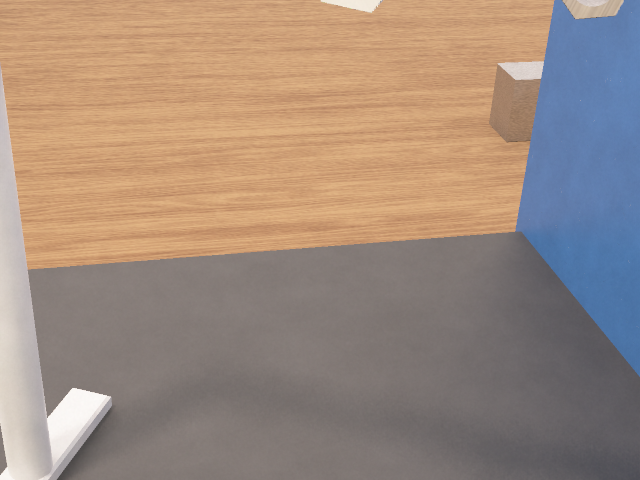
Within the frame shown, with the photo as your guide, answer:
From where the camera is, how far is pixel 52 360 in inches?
27.93

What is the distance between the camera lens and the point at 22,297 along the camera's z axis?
0.524m

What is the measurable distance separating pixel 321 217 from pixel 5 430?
217.5cm

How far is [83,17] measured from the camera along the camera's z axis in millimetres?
4248

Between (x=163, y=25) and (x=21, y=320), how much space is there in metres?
3.840

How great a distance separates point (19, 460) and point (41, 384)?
53 millimetres

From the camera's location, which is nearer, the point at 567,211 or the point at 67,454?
the point at 67,454

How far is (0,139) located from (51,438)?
9.12 inches

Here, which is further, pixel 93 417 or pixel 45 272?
pixel 45 272

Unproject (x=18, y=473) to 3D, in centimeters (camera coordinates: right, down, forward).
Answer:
(-18.6, 14.4, 58.2)

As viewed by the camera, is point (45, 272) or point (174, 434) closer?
point (174, 434)

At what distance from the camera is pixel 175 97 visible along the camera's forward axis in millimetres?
3471

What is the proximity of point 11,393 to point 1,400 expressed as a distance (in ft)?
0.034

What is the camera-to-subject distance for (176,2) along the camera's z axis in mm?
4513

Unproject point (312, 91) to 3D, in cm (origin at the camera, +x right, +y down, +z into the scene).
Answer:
(-2.9, -56.4, 358.4)

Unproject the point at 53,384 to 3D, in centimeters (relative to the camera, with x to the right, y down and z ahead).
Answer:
(-19.4, 10.5, 68.5)

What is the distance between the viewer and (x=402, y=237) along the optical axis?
264.5 cm

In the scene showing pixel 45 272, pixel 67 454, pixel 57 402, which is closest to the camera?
pixel 67 454

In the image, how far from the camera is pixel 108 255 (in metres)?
2.494

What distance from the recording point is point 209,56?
387.3 centimetres

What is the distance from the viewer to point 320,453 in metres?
0.635

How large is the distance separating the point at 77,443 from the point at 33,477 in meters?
0.043

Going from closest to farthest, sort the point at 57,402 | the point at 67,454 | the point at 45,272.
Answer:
the point at 67,454 → the point at 57,402 → the point at 45,272
